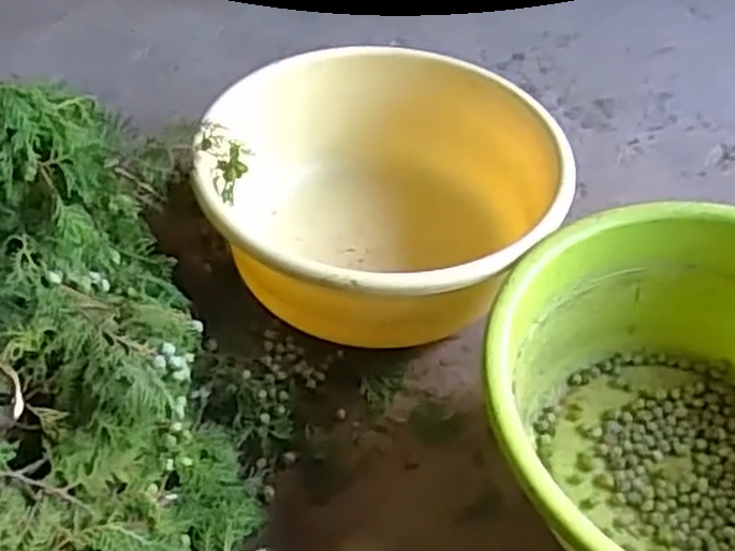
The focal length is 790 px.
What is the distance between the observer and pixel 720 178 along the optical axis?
114.3 cm

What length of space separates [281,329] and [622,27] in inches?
34.52

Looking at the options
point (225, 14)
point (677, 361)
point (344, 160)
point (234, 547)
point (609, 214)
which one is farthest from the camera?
point (225, 14)

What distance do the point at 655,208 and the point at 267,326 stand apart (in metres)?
0.462

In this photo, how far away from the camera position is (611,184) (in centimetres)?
113.1

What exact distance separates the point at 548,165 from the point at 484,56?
1.490ft

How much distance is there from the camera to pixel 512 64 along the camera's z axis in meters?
1.336

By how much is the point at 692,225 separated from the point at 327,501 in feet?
1.581

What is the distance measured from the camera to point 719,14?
1407 millimetres

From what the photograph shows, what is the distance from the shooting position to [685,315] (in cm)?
91.7

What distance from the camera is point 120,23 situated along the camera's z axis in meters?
1.350

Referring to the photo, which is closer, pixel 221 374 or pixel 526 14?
pixel 221 374

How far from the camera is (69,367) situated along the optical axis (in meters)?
0.662

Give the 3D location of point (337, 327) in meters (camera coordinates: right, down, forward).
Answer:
(-0.035, 0.060, 0.909)

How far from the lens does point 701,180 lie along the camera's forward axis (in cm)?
114.4

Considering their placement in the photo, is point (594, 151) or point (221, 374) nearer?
point (221, 374)

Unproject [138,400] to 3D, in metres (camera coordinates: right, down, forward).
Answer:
(-0.189, 0.103, 0.652)

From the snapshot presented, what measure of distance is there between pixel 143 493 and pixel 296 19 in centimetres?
95.3

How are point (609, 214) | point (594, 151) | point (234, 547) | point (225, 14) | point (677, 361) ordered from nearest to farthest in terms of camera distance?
point (234, 547) < point (609, 214) < point (677, 361) < point (594, 151) < point (225, 14)

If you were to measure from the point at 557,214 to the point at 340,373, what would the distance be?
300mm

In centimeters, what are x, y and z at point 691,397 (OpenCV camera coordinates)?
(36.4, 13.7, 89.4)

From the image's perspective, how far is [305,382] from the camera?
891 mm

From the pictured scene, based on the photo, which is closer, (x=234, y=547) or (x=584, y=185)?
(x=234, y=547)
